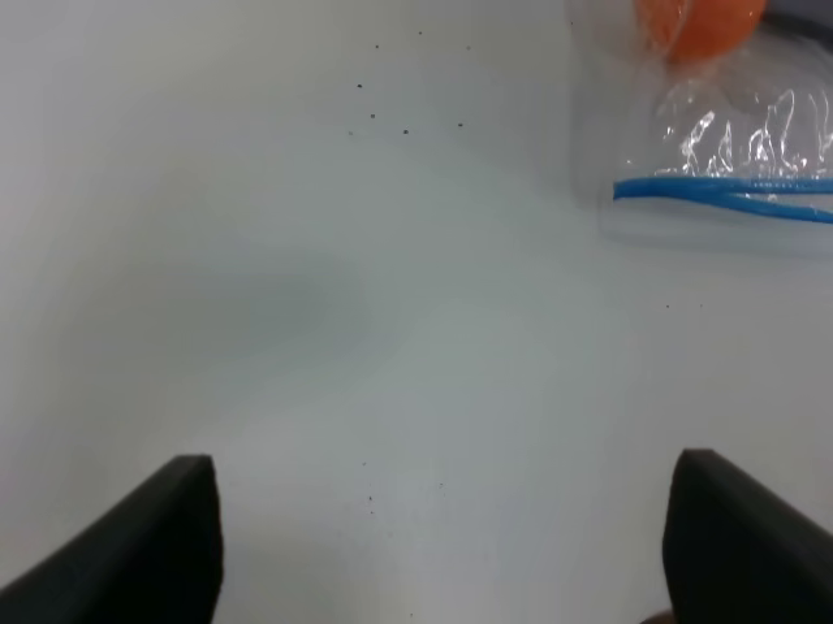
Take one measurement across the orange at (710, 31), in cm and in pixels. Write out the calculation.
Physical size ≈ 6.9 cm
Opposite edges: (646, 31), (752, 31)
Size in pixels = 752 - 646 = 106 px
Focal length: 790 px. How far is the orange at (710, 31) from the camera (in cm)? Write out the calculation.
Depth = focal length * physical size / size in pixels = 790 * 6.9 / 106 = 51.4 cm
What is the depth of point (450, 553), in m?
0.357
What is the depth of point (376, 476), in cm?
37.5
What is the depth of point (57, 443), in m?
0.386
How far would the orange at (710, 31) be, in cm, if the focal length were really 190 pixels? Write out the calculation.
Depth = focal length * physical size / size in pixels = 190 * 6.9 / 106 = 12.4 cm
